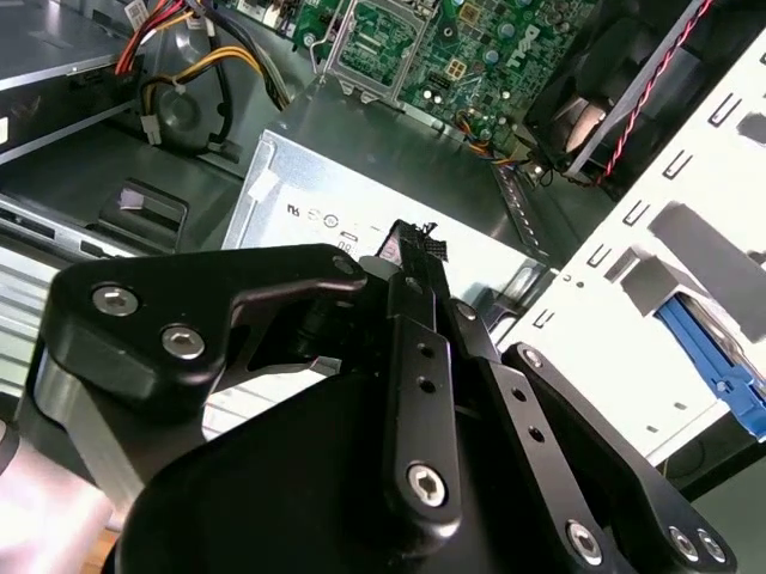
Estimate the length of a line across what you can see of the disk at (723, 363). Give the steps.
Actual size: about 3.0 cm
Endpoints: (704, 380), (740, 350)
Size in the image = sqrt((740 - 704)^2 + (380 - 350)^2) = 47 px
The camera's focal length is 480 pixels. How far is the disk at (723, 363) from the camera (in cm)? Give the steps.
Depth = focal length * actual size / size in the image = 480 * 3.0 / 47 = 30.6 cm
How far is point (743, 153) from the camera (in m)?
0.331
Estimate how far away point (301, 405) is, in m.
0.079
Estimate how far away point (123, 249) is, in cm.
21.6
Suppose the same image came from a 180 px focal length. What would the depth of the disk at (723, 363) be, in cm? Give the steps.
Depth = focal length * actual size / size in the image = 180 * 3.0 / 47 = 11.5 cm
